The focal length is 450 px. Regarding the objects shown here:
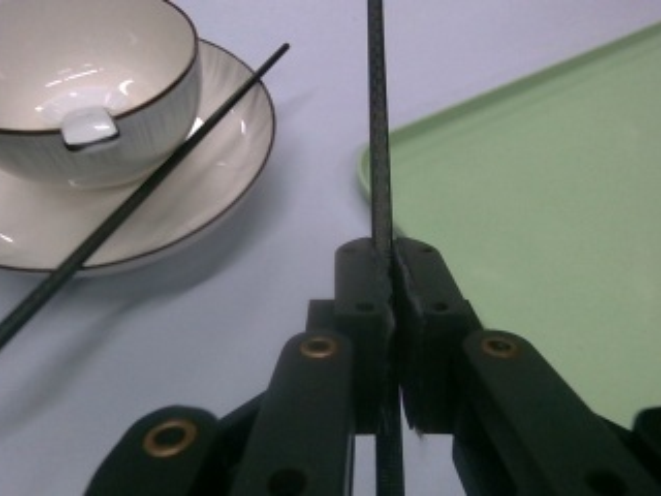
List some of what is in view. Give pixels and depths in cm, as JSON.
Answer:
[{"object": "bowl", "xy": [58, 83], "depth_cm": 24.2}]

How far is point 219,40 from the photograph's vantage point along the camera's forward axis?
337 mm

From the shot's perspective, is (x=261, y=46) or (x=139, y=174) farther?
(x=261, y=46)

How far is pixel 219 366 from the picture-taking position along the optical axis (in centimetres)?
20.0

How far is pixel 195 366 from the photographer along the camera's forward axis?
0.199m

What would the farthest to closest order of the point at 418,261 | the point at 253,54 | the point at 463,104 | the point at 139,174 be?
1. the point at 253,54
2. the point at 463,104
3. the point at 139,174
4. the point at 418,261

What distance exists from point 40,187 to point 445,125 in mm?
242

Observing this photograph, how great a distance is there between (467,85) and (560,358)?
0.688 ft

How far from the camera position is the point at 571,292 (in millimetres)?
231

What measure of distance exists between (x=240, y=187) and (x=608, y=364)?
199mm

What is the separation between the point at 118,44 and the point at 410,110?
0.182 m

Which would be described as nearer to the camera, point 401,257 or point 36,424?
point 401,257

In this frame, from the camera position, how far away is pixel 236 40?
33.9 cm

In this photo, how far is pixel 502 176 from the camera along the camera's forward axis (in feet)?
0.901

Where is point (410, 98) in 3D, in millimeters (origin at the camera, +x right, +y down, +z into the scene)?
(56, -106, 316)

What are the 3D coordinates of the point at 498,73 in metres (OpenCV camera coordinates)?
(0.129, -0.134, 0.340)

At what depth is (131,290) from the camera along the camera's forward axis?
0.715ft

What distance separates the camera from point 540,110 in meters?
0.314
